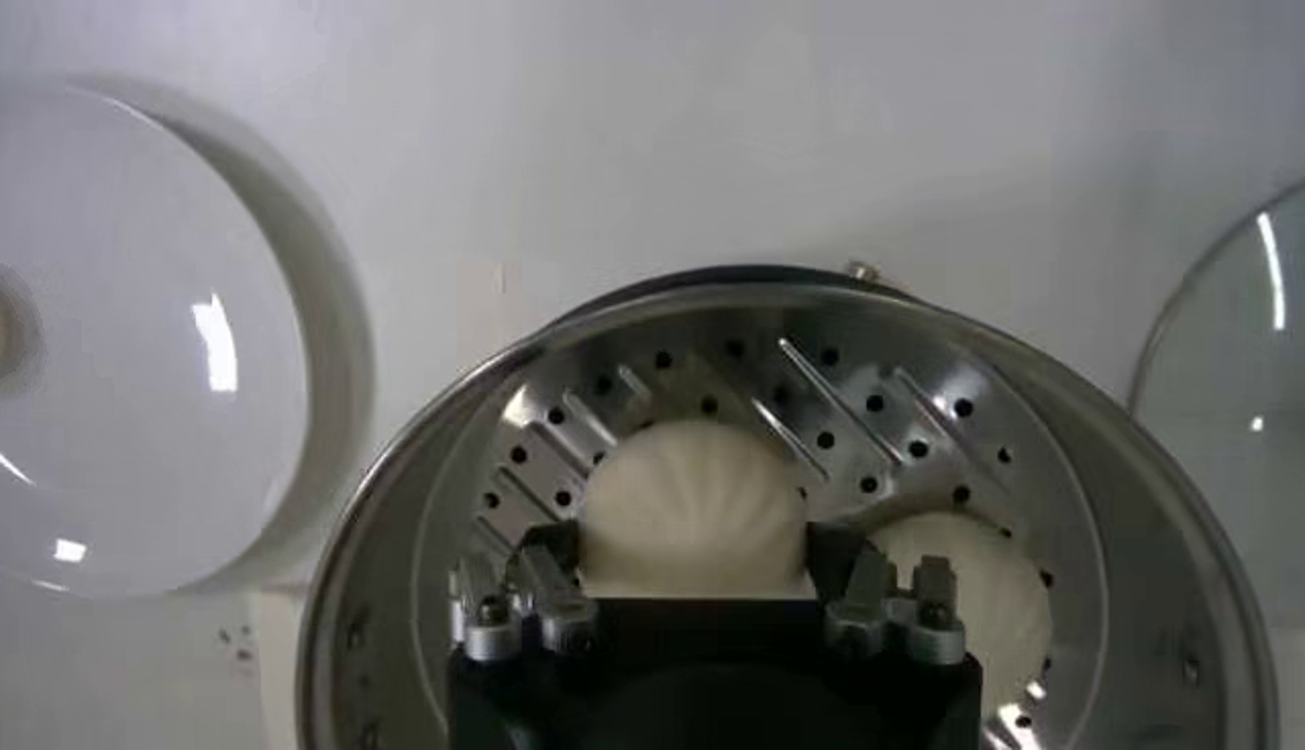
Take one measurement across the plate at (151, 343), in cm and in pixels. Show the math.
Actual size ≈ 29.9 cm
Edges: (154, 123), (154, 592)
Apparent size = 592 - 123 = 469 px
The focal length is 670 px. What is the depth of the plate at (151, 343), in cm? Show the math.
Distance from the camera = focal length * actual size / apparent size = 670 * 29.9 / 469 = 42.7 cm
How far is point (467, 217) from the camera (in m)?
0.396
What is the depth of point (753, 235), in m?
0.386
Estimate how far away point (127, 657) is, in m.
0.479
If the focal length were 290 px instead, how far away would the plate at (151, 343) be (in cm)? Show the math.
Distance from the camera = focal length * actual size / apparent size = 290 * 29.9 / 469 = 18.5 cm
